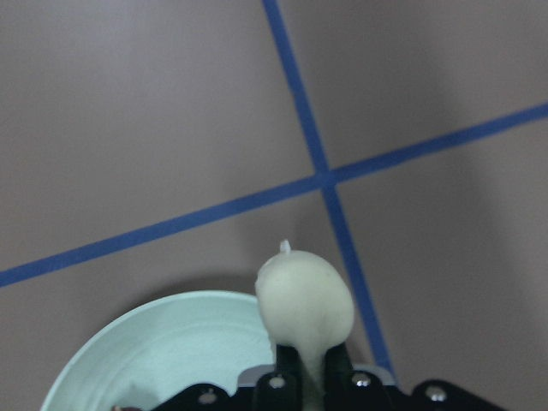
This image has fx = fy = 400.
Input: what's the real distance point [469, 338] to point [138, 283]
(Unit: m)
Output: 0.210 metres
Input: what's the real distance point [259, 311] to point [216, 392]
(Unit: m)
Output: 0.053 metres
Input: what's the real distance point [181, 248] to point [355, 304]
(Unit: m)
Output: 0.116 metres
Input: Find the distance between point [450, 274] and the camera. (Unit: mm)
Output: 249 millimetres
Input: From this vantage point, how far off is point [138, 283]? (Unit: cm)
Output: 25.2 centimetres
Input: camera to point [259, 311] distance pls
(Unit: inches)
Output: 6.2 inches
